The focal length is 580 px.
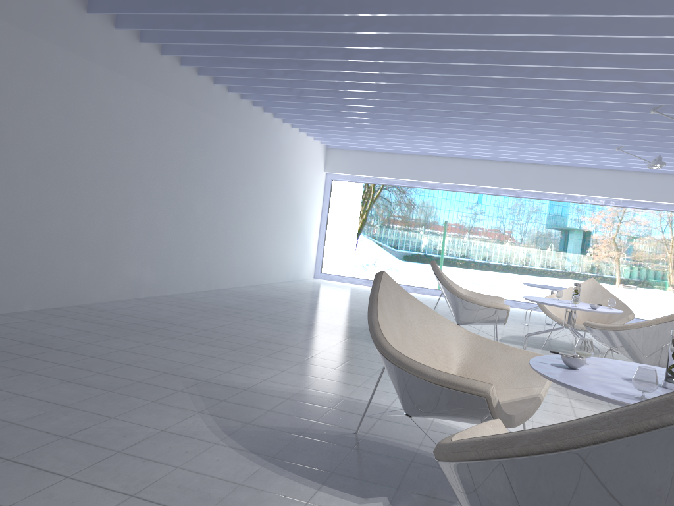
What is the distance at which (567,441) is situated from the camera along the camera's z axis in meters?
0.82

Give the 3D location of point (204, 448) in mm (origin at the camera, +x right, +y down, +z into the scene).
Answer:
(-522, 768, 2298)

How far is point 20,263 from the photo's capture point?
14.7ft

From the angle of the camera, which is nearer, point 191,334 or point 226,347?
point 226,347

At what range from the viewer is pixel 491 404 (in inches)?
76.1

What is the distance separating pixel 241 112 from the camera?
754cm

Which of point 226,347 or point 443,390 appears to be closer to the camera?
point 443,390

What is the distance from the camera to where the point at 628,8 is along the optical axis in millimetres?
3609

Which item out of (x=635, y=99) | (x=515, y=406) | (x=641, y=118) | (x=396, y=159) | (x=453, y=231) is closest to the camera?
(x=515, y=406)

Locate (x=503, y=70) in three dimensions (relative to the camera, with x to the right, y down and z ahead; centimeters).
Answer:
(147, -161, 518)

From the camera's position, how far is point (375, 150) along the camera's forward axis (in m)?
10.6

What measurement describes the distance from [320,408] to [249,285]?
555 centimetres

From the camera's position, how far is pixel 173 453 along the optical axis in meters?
2.21

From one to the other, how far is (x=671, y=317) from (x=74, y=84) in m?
4.84

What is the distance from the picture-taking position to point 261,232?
8.60 metres

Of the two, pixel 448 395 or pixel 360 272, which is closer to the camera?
pixel 448 395

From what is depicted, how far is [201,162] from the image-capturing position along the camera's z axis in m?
6.77

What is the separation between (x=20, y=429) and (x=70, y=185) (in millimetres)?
3075

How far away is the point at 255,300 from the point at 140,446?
461 cm

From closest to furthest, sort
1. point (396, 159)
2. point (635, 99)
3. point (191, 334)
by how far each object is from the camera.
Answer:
point (191, 334) → point (635, 99) → point (396, 159)

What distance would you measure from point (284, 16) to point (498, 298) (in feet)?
10.7

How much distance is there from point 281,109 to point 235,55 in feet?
8.26

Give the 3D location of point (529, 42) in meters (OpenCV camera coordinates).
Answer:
(1.47, -1.60, 4.45)
